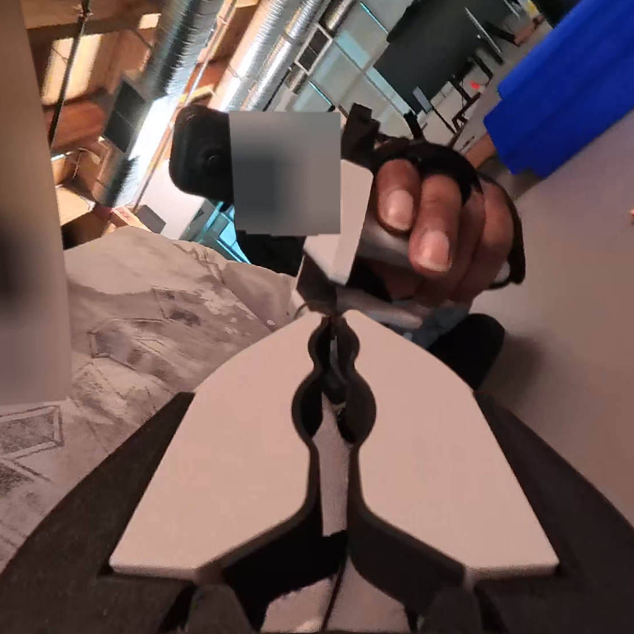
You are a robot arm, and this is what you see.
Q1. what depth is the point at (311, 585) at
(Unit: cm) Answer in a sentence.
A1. The distance between the lens and the point at (311, 585) is 26.8 centimetres.

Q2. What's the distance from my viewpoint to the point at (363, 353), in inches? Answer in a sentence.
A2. The camera sees the point at (363, 353) at a depth of 4.2 inches.

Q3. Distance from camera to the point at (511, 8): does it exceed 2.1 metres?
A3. yes

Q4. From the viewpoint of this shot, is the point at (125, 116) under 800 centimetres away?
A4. yes

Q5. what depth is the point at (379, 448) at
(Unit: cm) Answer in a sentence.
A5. The z-distance from the camera to the point at (379, 448) is 8.1 centimetres.

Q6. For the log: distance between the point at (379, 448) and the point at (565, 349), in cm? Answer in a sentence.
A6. A string stretched from the point at (379, 448) to the point at (565, 349) would measure 23.6 centimetres.

